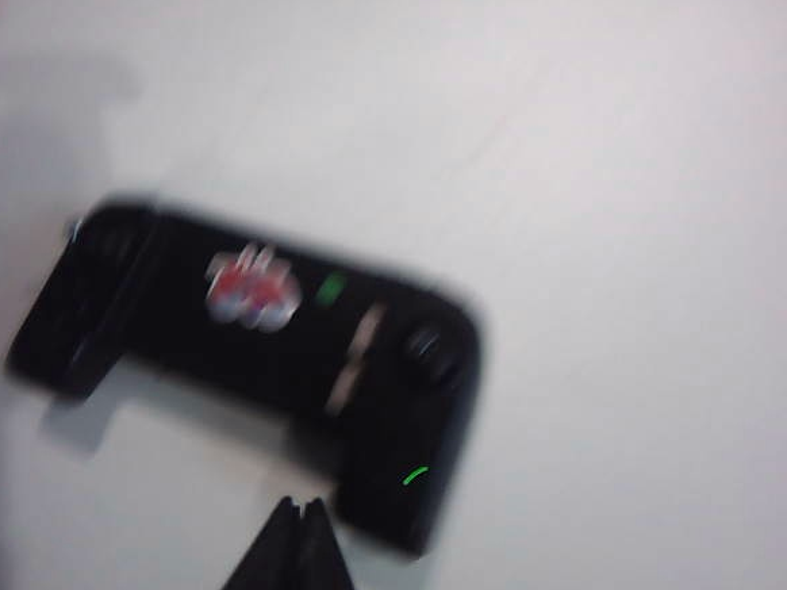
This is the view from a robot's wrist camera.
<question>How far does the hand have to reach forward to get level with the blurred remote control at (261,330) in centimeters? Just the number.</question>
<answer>16.4</answer>
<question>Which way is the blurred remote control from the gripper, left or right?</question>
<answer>left</answer>
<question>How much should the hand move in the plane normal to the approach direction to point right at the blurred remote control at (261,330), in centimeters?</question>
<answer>left: 4.0, down: 8.2</answer>
